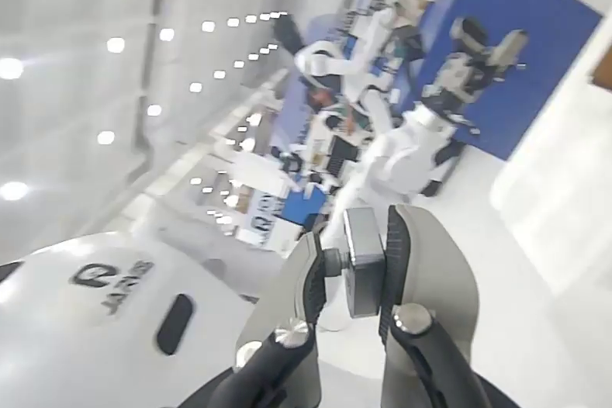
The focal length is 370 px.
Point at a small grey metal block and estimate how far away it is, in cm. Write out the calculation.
Location: (364, 271)
Edges: (364, 207), (364, 316)
Span in pixels = 316 − 207 = 109 px
Real span ≈ 3.8 cm
Depth = focal length × real span ÷ span in pixels = 370 × 3.8 ÷ 109 = 12.9 cm
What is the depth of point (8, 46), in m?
2.905
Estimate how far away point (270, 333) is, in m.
0.091
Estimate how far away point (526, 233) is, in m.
0.626
